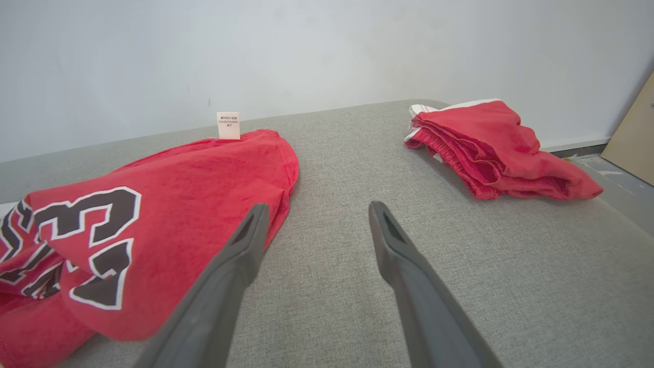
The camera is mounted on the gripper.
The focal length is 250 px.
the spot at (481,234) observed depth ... 20.9 centimetres
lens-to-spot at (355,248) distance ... 20.5 centimetres
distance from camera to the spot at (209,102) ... 55.6 centimetres
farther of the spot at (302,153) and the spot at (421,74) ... the spot at (421,74)
